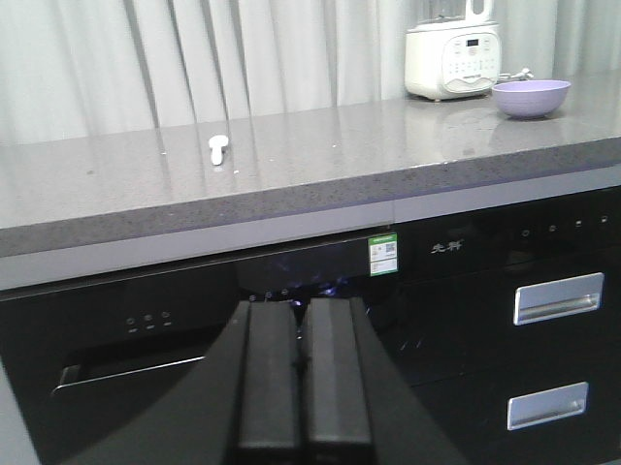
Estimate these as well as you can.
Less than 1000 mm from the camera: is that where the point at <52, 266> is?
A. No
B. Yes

B

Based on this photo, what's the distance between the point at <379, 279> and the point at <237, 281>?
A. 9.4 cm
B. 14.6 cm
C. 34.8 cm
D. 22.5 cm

D

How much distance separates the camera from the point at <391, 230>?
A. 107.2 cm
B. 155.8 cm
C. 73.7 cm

C

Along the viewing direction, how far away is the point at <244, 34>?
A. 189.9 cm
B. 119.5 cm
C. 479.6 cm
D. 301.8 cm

B

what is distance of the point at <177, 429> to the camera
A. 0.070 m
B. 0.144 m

A

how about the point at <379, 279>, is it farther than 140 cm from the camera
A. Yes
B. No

B

